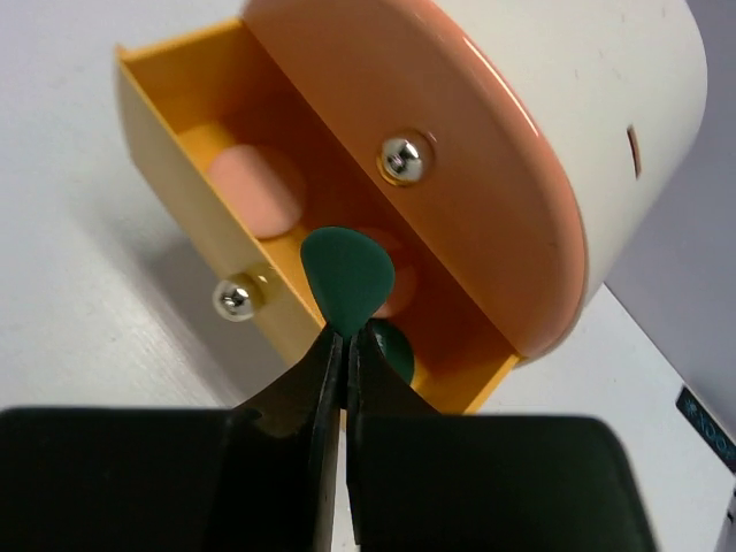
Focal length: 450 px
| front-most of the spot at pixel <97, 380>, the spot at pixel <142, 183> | the spot at pixel <97, 380> |
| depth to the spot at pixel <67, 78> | 0.344 m |
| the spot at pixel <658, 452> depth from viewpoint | 0.469 m |
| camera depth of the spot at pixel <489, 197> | 0.175 m |
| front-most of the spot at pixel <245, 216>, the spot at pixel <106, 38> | the spot at pixel <245, 216> |
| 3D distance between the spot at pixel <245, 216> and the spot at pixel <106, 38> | 0.246 m |
